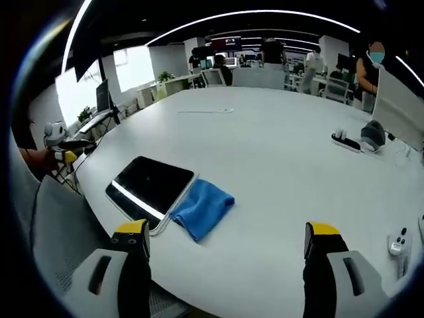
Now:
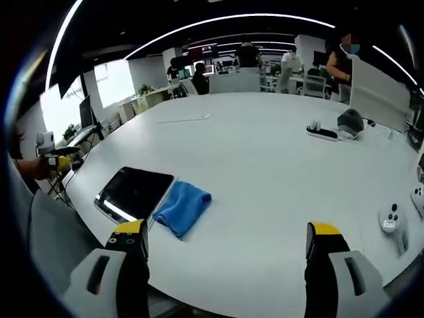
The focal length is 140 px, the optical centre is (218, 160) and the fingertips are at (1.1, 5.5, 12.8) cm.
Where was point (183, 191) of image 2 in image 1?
[205, 191]
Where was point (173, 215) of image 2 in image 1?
[192, 217]
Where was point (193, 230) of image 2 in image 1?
[212, 235]
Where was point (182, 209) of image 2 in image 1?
[202, 211]
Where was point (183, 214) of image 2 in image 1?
[202, 217]
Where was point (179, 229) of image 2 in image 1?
[197, 233]
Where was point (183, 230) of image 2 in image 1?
[201, 234]
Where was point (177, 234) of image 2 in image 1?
[194, 237]
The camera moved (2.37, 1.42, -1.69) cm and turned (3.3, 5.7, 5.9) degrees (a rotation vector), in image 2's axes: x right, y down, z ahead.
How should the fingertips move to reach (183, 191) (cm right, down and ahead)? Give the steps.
Same point in image 1: (205, 191)
Lens distortion: too large to triangulate
Depth ≈ 24.4 cm
Right of the camera ≈ -6.4 cm
Down from the camera ≈ 5.6 cm
From the fingertips = (right, down, depth) - fingertips = (-6.4, 5.6, 24.4) - (1.1, 5.5, 12.8) = (-7.5, 0.1, 11.6) cm
Would closing now pinch that exact spot? no
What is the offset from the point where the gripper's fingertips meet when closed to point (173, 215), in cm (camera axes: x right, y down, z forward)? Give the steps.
Same point in image 1: (192, 217)
Lens distortion: small
Corrected for the turn = (192, 217) rotated by (-3.3, -5.7, -5.9) degrees = (183, 231)
Disparity in y = 231 - 215 = 16 px
Pixels from centre = 231 - 160 = 71 px
Depth = (focal length * move down - pixels from centre * move ahead) / disparity = (140 * 1.42 - 71 * (-1.69)) / 16 = (198.8 - (-119.99)) / 16 = 318.79 / 16 = 19.9 cm
Right of the camera ≈ -7.2 cm
Down from the camera ≈ 8.7 cm
From the fingertips = (right, down, depth) - fingertips = (-7.2, 8.7, 19.9) - (1.1, 5.5, 12.8) = (-8.3, 3.2, 7.1) cm
Would closing now pinch that exact spot? no
